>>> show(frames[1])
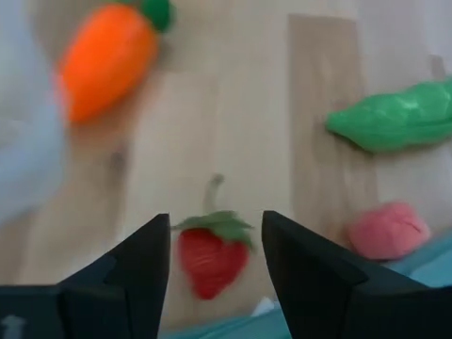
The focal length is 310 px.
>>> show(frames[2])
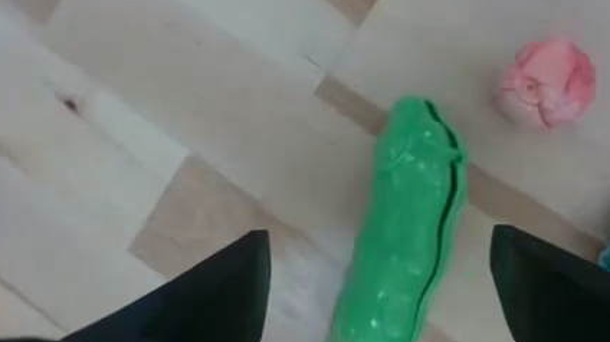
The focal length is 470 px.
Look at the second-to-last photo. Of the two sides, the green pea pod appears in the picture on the right.
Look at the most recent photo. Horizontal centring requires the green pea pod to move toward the left.
